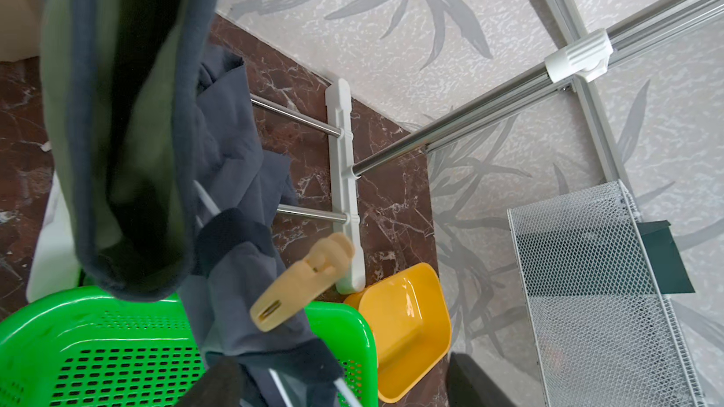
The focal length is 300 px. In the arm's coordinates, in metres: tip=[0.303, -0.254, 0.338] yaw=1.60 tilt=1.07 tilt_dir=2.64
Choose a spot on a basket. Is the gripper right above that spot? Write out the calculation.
Basket: pixel (73, 377)
Where the gripper would land: (270, 361)
Error right in the image: about -0.048 m
Error up in the image: about -0.025 m
Image right, in the arm's axes = (cos(yaw), sin(yaw)) = (cos(1.60), sin(1.60)) = (-0.029, 1.000)
Image up, in the arm's axes = (-sin(yaw), cos(yaw)) = (-1.000, -0.029)
Move = error right * image right + error up * image up = -0.048 * (-0.029, 1.000) + (-0.025) * (-1.000, -0.029) = (0.026, -0.047) m
New position = tip + move = (0.303, -0.254) + (0.026, -0.047) = (0.329, -0.301) m
Length of the move = sqrt(0.026^2 + (-0.047)^2) = 0.054 m
Lined up (within 0.02 m)? 0.054 >= 0.02, so no
